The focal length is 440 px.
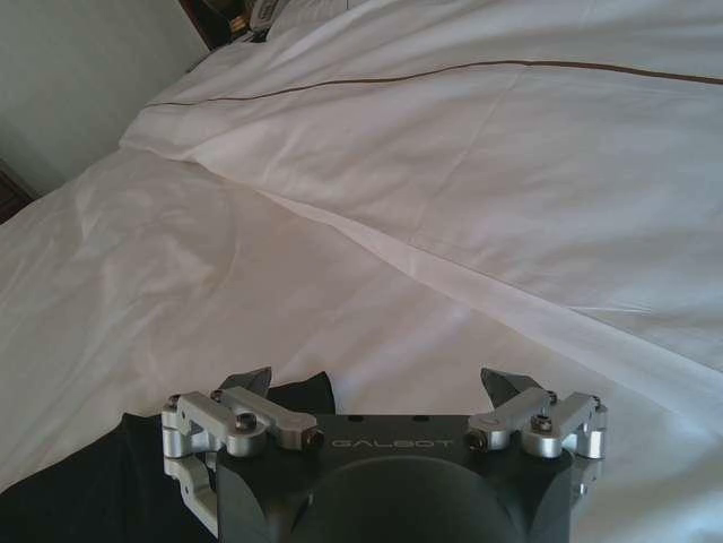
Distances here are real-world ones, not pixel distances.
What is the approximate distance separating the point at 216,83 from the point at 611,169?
82.6cm

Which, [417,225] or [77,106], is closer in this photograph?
[417,225]

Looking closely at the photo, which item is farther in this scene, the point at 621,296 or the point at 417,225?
the point at 417,225

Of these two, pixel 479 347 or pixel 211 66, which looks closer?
pixel 479 347

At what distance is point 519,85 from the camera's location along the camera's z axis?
1.197ft

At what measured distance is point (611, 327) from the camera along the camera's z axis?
0.788ft

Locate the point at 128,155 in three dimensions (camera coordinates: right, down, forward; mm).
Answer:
(-616, -323, 1185)

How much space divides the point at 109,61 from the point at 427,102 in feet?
10.682

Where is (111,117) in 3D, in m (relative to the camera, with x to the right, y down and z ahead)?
(-1.676, -1.080, 2.998)

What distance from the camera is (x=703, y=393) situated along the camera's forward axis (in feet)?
0.681

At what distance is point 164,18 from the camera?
2992 mm

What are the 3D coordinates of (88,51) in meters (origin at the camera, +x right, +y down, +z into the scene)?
(-1.721, -1.437, 2.815)

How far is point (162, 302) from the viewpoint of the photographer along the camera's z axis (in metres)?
0.530

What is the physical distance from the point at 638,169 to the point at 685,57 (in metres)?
0.106

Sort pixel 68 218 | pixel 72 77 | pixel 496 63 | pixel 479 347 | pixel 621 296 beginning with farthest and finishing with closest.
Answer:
pixel 72 77 > pixel 68 218 > pixel 496 63 > pixel 479 347 > pixel 621 296

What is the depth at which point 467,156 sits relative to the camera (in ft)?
1.160

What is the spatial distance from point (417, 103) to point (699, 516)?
1.201 feet

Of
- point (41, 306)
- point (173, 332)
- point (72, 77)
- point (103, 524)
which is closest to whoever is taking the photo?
point (103, 524)

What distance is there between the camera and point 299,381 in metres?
0.344

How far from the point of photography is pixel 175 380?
40.8 cm

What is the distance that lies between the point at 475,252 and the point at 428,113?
6.55 inches

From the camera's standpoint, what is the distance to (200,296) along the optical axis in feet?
1.616

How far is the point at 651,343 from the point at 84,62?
351.0 centimetres
